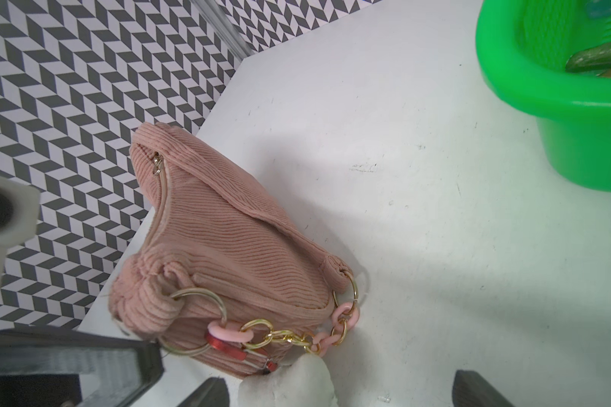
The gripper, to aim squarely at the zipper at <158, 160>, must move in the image up.
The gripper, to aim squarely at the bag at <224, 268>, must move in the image up.
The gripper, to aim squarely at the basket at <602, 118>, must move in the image up.
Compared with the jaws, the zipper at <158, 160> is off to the left.
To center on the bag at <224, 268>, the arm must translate left.
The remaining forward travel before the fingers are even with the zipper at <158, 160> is 133 millimeters.
